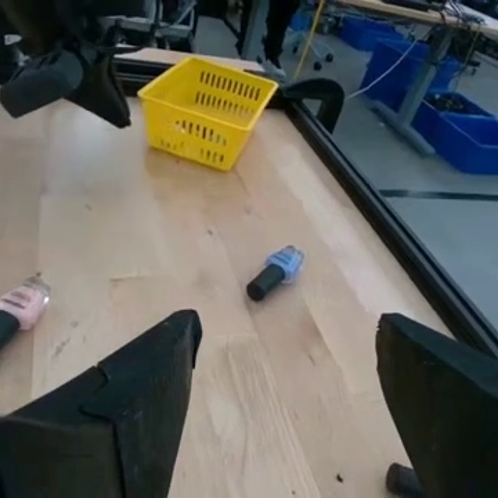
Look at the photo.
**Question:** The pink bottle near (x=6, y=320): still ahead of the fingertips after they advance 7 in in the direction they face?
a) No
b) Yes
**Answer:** a

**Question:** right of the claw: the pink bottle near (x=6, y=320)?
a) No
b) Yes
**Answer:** a

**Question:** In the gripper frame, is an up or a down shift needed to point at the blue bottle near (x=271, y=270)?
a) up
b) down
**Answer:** b

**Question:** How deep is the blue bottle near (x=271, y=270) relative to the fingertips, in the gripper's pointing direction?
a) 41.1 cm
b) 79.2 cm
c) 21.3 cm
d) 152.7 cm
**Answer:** c

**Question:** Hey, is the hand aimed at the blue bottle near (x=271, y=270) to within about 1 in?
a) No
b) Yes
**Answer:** a

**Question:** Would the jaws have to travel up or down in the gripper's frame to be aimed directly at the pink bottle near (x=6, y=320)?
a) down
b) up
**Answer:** a

